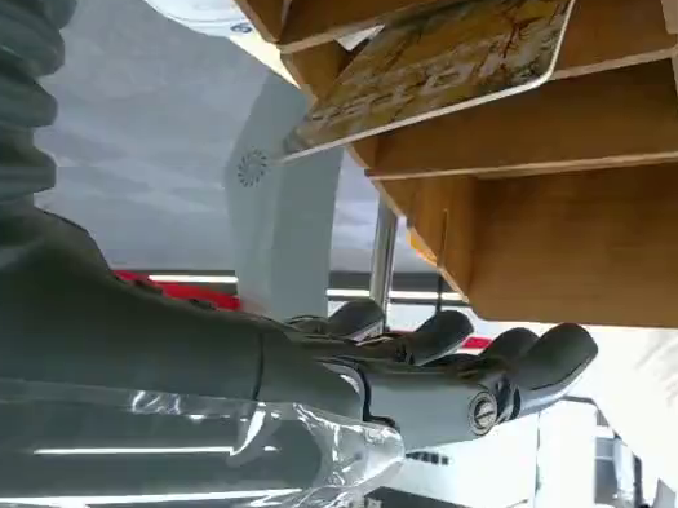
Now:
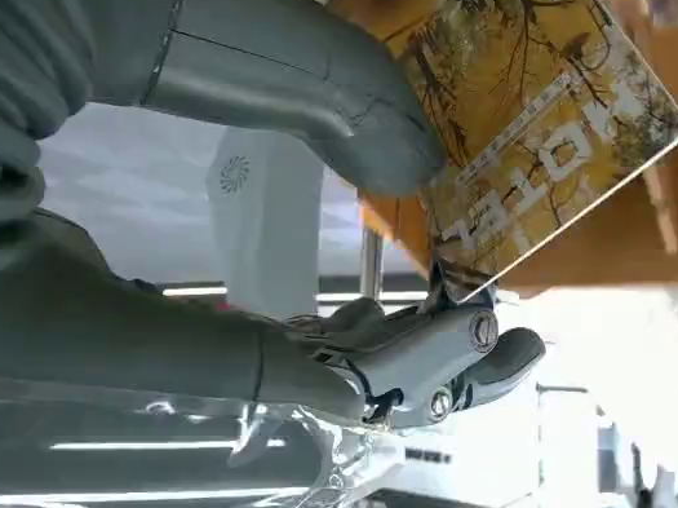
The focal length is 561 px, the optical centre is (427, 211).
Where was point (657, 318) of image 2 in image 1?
[669, 337]
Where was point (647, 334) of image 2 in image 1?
[662, 355]
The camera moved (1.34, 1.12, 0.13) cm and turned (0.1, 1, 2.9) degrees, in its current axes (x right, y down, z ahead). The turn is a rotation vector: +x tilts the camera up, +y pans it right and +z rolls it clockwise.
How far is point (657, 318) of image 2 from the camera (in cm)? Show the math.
In image 1: (669, 337)
Lens distortion: small
Corrected for the turn = (669, 337) rotated by (-0.1, -1, -2.9) degrees = (664, 325)
Shift in x = 664 − 657 = 7 px, too small to triangulate
Depth by eye ≈ 63.1 cm
